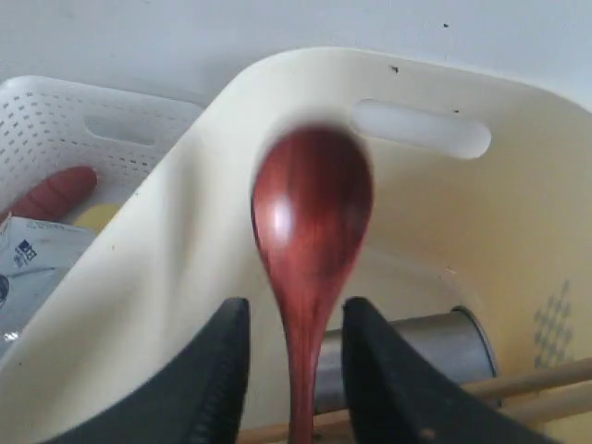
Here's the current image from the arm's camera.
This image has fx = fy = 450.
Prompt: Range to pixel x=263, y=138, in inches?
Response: 9.7 inches.

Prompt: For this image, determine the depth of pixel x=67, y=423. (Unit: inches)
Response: 5.3 inches.

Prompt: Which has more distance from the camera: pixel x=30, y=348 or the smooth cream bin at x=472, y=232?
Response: The smooth cream bin at x=472, y=232.

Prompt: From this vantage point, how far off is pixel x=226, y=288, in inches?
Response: 9.9 inches.

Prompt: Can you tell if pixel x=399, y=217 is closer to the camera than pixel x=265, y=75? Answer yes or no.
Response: No.

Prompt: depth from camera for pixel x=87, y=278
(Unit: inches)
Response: 5.6 inches.

